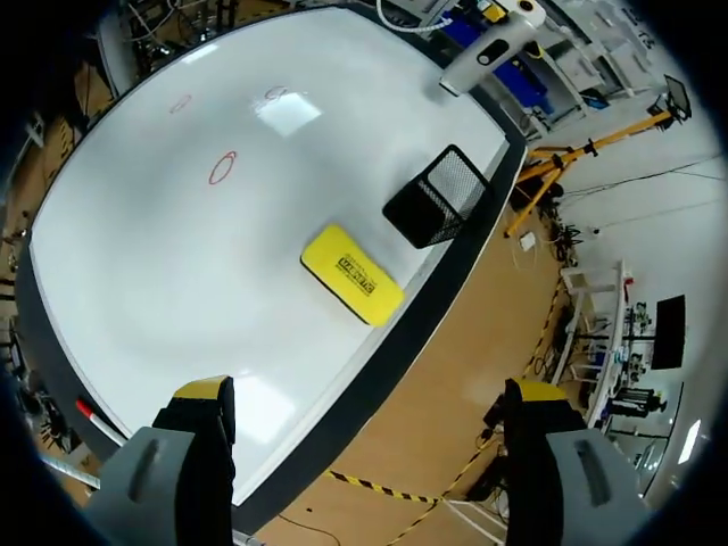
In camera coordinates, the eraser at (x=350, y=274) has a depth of 23.8 cm.
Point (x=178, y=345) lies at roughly 18.6 cm from the camera.
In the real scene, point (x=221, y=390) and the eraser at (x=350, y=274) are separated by 17.0 cm, point to point.
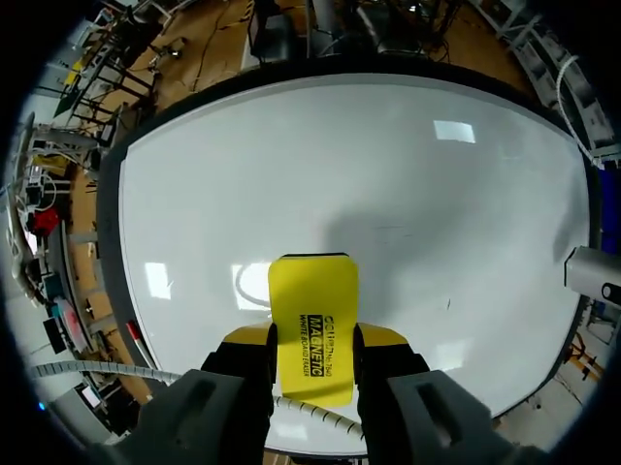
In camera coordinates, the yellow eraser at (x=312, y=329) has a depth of 10.2 cm.
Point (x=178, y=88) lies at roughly 100.6 cm from the camera.
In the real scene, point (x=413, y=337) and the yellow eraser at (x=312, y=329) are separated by 13.9 cm, point to point.
